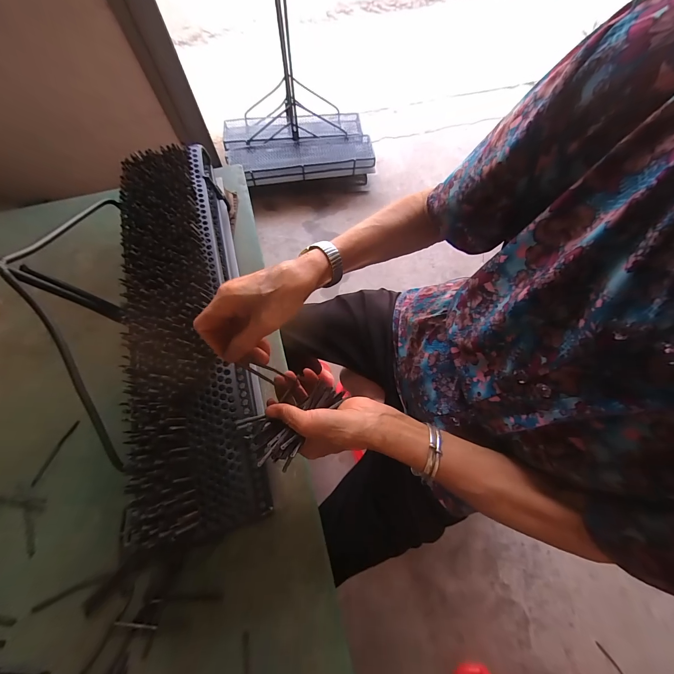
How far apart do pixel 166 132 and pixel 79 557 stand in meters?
1.62

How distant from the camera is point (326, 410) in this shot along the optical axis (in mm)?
316

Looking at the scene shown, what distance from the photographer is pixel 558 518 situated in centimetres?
28.2

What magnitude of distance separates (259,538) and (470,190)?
19.25 inches

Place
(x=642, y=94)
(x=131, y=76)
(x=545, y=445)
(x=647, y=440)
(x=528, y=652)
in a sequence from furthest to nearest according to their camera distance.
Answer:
(x=131, y=76)
(x=528, y=652)
(x=545, y=445)
(x=647, y=440)
(x=642, y=94)

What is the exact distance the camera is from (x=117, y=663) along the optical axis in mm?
358

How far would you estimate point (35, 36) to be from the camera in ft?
3.20

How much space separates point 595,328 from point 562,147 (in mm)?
127

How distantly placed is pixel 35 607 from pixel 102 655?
0.355 ft

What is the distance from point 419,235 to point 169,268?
0.36m

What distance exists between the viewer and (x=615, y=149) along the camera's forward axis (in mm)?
181

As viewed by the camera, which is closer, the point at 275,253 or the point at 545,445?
the point at 545,445

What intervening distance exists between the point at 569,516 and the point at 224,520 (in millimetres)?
349

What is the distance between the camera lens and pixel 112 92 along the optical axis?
1182mm

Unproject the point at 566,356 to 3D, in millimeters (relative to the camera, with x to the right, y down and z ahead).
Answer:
(174, 15, 226)

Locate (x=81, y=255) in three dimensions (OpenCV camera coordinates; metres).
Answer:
(-0.475, -0.151, 0.555)

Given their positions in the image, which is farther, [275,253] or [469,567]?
[275,253]

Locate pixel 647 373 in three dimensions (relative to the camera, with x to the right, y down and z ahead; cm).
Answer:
(18.5, 2.2, 17.8)

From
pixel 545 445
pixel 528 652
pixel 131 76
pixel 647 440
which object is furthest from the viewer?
pixel 131 76

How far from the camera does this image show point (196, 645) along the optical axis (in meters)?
0.36

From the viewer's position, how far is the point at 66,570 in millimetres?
394

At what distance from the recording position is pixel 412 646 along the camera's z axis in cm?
80.3

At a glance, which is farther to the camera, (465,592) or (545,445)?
(465,592)
